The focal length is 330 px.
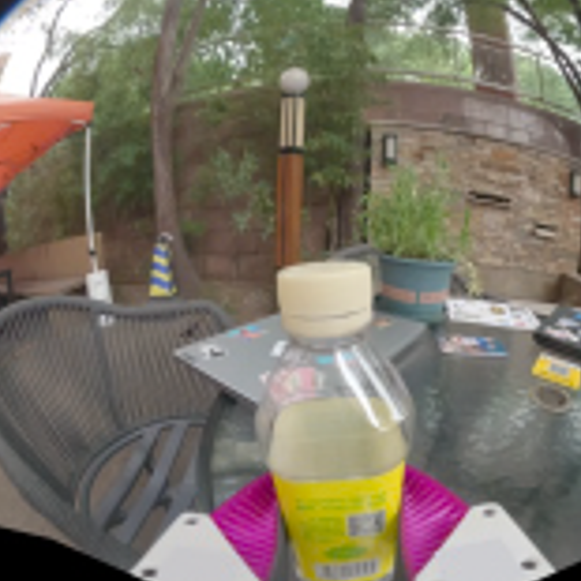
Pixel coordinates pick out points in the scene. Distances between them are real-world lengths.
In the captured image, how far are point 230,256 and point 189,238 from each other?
0.563m

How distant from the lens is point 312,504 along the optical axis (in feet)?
0.301

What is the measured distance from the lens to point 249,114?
2.867 m

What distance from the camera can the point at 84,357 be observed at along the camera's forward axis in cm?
70.9

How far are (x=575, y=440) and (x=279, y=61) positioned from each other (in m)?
3.412

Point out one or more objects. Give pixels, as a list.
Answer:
- clear bottle [335,444]
- glass table [522,444]

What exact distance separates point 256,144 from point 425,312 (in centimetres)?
304.5

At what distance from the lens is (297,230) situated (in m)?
2.635

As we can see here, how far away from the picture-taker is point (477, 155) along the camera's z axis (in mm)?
2866

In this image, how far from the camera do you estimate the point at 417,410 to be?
307mm

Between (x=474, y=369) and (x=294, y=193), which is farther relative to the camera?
(x=294, y=193)

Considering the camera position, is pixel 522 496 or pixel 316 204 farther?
pixel 316 204

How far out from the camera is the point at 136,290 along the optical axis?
369.6 cm

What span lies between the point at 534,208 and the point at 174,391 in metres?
3.780

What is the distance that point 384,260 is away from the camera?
0.552m

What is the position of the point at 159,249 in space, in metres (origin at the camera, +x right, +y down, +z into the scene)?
(-1.219, -0.407, 2.846)

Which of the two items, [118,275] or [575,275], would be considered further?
[118,275]

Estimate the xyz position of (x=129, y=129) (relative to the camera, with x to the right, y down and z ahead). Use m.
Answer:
(-1.751, -1.733, 2.793)
